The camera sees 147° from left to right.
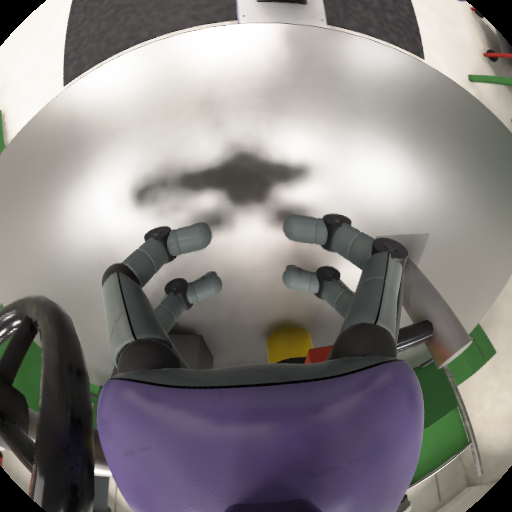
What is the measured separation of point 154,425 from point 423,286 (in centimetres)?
23.4

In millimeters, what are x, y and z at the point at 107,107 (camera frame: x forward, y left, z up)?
(103, 128, 128)

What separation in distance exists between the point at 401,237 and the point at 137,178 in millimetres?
284

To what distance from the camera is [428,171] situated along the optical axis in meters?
0.144

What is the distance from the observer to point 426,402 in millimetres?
420

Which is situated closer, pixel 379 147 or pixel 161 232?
pixel 161 232

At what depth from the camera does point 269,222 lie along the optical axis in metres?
0.178

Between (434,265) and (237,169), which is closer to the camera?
(237,169)

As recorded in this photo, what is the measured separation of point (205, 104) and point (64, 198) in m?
0.185

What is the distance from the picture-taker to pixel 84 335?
0.992 ft

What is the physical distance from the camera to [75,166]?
127mm

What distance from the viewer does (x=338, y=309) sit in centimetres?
10.6

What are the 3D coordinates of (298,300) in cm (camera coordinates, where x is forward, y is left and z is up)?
(23.9, -5.3, -5.5)

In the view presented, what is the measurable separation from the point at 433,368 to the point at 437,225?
0.835 m

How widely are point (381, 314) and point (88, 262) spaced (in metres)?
0.290

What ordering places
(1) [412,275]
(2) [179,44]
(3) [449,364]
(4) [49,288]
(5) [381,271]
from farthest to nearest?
(3) [449,364] > (4) [49,288] > (1) [412,275] > (2) [179,44] > (5) [381,271]

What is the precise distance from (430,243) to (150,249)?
12.18 inches

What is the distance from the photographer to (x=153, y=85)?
101mm

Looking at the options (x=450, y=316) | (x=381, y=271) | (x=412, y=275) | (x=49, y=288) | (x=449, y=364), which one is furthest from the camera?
(x=449, y=364)

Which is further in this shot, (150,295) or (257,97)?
(150,295)

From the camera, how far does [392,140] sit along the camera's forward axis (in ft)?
0.429

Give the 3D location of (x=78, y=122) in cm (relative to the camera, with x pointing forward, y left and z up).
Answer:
(10.3, 16.7, 12.5)

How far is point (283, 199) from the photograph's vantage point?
0.543ft
